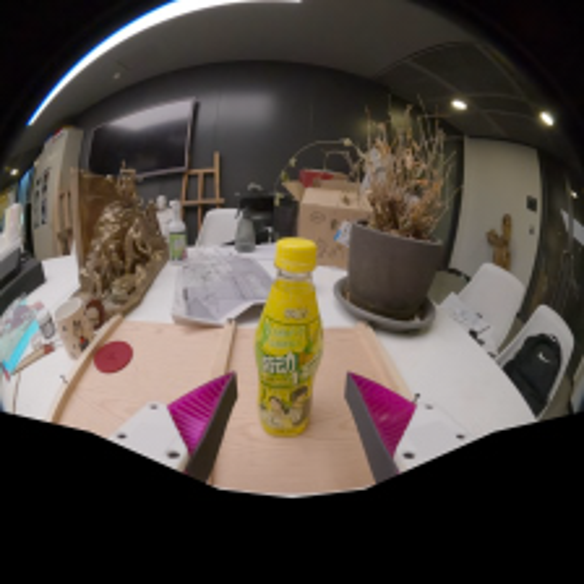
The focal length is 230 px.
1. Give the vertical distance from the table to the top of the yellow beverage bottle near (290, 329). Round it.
22 cm
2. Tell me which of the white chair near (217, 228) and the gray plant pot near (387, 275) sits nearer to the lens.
The gray plant pot
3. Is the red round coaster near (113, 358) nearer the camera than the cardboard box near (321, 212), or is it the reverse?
The red round coaster
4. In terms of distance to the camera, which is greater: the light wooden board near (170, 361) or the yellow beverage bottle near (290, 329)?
The light wooden board
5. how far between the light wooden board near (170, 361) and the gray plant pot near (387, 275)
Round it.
43 cm
